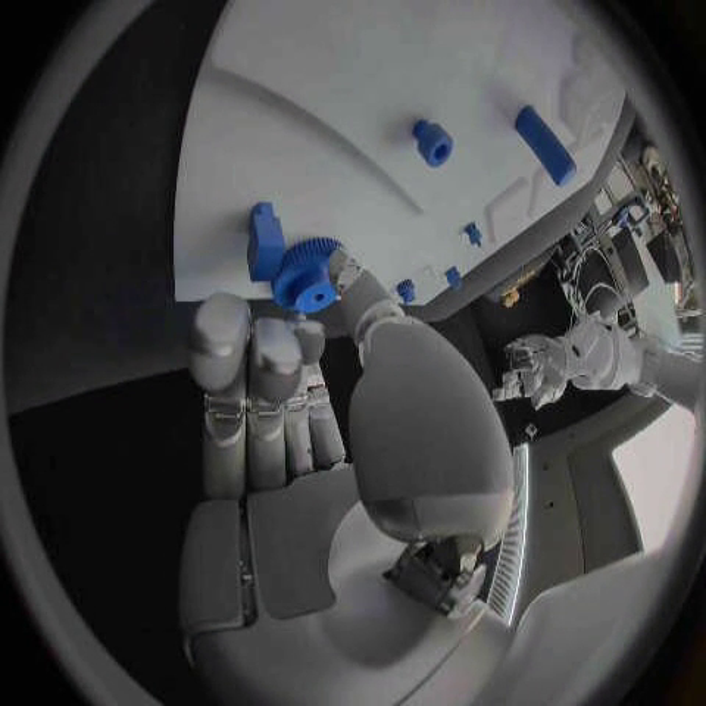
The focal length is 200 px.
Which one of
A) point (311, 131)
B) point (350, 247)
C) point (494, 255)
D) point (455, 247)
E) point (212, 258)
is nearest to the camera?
point (311, 131)

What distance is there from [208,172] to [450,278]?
0.29m

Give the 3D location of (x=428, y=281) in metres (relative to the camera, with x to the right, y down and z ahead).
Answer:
(0.122, -0.085, 0.274)

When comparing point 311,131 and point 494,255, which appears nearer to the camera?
point 311,131

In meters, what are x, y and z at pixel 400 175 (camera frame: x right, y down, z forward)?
(0.028, -0.073, 0.085)

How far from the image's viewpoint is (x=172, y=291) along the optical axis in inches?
3.85

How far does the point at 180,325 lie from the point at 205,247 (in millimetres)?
84

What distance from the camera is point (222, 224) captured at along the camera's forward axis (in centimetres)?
7.9

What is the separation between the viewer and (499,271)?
42.1 cm

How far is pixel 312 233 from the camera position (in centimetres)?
11.3

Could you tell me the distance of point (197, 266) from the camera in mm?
91

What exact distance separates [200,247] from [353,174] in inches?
3.38

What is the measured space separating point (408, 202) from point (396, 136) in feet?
0.19

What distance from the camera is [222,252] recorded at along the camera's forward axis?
0.09 meters

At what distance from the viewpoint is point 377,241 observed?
0.482 ft

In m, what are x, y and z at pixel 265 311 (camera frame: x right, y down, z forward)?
(-0.077, -0.031, 0.175)

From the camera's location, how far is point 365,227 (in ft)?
0.41

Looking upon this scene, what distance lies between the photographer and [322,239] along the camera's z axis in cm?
12.0

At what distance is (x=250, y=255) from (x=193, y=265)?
43 mm

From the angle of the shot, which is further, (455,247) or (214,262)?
(455,247)

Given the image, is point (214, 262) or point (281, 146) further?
point (214, 262)

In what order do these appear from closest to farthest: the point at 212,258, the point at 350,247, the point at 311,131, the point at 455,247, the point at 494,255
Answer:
the point at 311,131
the point at 212,258
the point at 350,247
the point at 455,247
the point at 494,255
